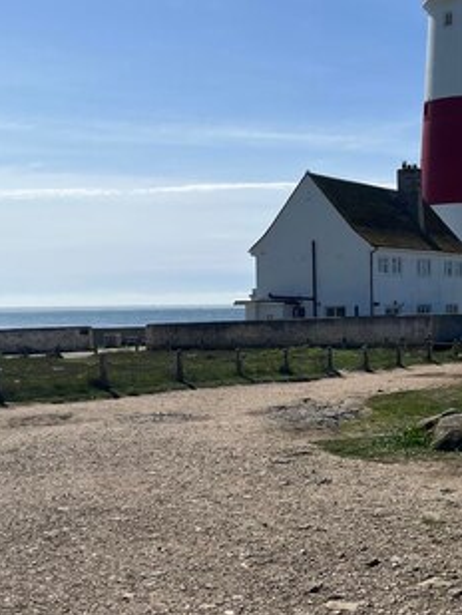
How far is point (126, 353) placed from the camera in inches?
1918

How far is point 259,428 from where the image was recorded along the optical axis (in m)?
22.0

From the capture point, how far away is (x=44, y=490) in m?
15.8

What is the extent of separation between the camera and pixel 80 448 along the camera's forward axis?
796 inches

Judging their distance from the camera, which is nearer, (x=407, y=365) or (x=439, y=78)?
(x=407, y=365)

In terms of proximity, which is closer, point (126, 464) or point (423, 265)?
point (126, 464)

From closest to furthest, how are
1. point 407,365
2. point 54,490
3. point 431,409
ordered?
1. point 54,490
2. point 431,409
3. point 407,365

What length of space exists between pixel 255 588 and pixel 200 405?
17904 millimetres

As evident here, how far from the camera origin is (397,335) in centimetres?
4925

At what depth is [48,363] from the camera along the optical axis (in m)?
43.7

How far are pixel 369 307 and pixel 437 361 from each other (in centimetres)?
1484

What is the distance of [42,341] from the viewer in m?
56.1

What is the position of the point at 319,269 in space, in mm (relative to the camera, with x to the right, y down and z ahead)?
(5149, -2190, 58312)

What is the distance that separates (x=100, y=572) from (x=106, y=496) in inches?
171

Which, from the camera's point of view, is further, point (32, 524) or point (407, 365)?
point (407, 365)

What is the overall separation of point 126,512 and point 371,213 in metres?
47.3

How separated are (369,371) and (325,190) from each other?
2321 cm

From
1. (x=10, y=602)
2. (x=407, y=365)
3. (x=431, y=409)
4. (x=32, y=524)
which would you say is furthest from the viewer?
(x=407, y=365)

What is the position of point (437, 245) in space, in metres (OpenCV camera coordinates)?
(12.42, -3.72, 60.33)

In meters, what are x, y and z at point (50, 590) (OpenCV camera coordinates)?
(-1.79, 2.81, 10.09)

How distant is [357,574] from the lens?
1017 centimetres

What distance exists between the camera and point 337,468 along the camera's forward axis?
16.7 m

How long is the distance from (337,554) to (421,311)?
1970 inches
